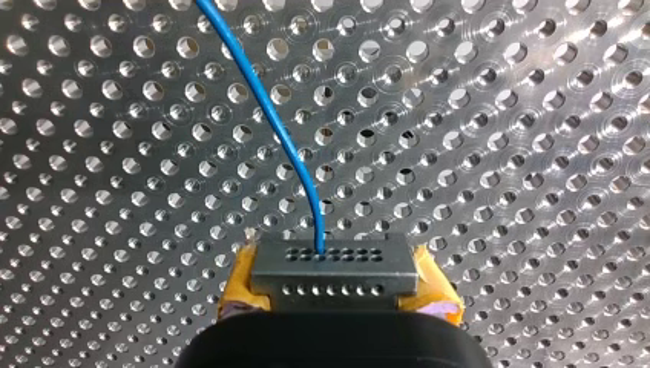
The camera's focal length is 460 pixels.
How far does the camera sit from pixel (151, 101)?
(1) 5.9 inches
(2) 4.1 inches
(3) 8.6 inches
3
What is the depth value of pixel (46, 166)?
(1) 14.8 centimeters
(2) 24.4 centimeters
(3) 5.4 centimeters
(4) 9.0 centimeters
2
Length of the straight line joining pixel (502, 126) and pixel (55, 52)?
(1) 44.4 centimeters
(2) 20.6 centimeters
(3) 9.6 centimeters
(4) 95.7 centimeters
2
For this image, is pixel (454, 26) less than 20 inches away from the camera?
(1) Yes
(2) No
1
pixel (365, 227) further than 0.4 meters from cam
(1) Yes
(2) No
2
